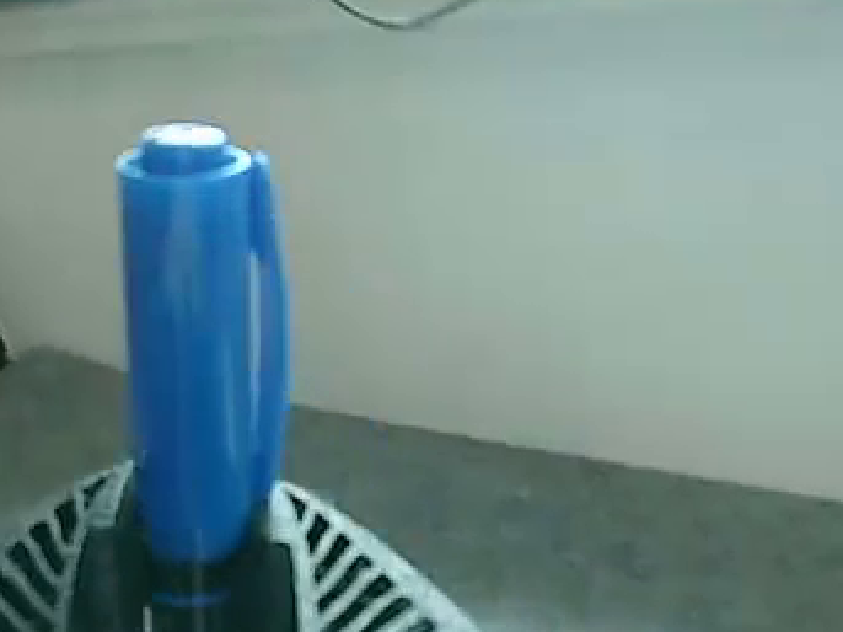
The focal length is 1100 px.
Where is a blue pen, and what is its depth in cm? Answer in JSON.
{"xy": [200, 242], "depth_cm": 10.2}
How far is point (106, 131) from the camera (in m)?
0.656
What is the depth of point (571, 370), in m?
0.555
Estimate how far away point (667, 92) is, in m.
0.451
